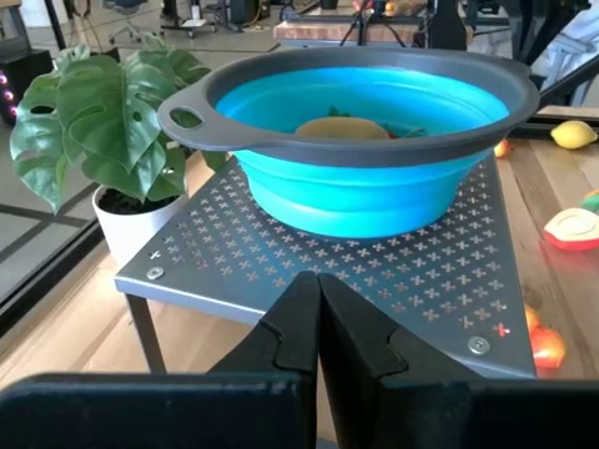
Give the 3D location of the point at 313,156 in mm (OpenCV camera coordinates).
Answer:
(6, -30, 181)

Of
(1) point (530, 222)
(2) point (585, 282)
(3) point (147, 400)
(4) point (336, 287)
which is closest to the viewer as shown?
(3) point (147, 400)

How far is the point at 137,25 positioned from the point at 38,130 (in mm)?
5101

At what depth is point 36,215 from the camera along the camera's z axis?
6.545 ft

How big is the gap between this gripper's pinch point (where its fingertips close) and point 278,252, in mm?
129

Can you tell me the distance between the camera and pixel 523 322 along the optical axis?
194 mm

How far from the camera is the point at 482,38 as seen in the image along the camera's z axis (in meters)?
1.630

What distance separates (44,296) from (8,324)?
41 mm

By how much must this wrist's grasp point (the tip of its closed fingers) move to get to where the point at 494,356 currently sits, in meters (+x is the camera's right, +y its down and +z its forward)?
(0.081, 0.038, 0.070)

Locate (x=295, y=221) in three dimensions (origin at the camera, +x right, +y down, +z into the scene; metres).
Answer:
(-0.003, -0.002, 0.236)

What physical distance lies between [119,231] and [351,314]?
34.2cm

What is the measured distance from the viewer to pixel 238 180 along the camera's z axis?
0.309 meters

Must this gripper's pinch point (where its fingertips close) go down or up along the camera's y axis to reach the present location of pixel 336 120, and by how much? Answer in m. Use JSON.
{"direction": "up", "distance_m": 0.090}

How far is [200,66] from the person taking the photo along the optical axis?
347 millimetres

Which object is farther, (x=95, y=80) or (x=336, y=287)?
(x=95, y=80)

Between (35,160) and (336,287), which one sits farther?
(35,160)

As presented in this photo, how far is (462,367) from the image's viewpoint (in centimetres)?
6.3

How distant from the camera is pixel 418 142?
17.7 centimetres

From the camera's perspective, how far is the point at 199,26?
4.819m

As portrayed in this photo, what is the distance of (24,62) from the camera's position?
2.868 m

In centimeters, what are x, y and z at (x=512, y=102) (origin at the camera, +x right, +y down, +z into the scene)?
(12.0, -6.9, 23.3)

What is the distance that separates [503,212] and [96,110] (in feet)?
0.937

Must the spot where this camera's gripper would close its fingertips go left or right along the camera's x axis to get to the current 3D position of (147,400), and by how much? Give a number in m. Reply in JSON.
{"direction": "left", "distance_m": 0.017}

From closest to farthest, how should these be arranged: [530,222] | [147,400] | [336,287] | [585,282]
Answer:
[147,400] → [336,287] → [585,282] → [530,222]

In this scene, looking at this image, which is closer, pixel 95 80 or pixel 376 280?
pixel 376 280

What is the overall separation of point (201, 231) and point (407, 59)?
0.205m

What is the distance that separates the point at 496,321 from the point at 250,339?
0.164 meters
